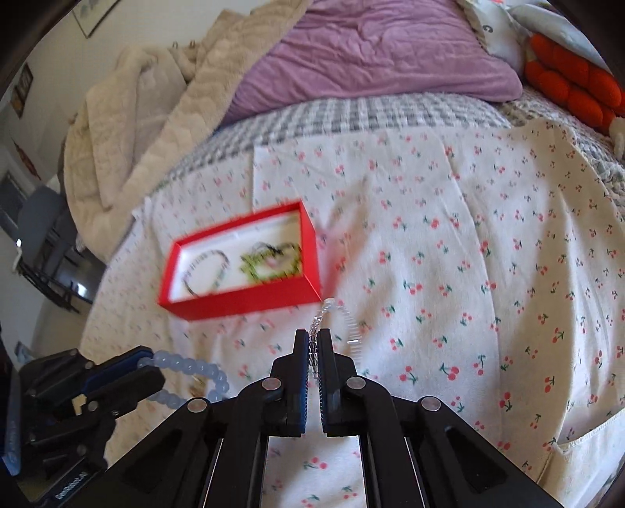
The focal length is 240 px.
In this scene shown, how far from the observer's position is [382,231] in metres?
0.241

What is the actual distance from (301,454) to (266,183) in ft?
1.125

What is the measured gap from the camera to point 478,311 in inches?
7.06

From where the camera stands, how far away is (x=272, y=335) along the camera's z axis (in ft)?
0.761

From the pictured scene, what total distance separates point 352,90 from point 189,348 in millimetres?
577

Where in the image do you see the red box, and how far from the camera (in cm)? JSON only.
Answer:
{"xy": [242, 301], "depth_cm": 22.8}

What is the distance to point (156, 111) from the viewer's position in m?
0.549

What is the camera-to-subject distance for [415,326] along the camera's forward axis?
0.643 ft

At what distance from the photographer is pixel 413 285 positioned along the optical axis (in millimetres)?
214

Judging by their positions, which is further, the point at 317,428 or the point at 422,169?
the point at 422,169

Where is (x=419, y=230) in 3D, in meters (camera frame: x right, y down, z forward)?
(0.111, -0.046, 0.231)

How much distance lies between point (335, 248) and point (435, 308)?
0.123 meters

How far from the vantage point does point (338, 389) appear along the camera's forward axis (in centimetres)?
7.7

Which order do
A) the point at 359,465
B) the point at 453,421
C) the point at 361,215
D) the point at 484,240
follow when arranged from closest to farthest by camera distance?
the point at 453,421 → the point at 359,465 → the point at 484,240 → the point at 361,215

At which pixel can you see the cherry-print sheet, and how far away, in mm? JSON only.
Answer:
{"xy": [449, 254], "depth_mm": 213}

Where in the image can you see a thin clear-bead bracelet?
(344, 317)

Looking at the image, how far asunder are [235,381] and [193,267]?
0.469ft

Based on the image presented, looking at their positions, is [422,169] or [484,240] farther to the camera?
[422,169]

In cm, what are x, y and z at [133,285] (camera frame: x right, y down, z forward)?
(-33.8, 1.9, 36.1)

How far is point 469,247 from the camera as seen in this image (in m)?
0.209
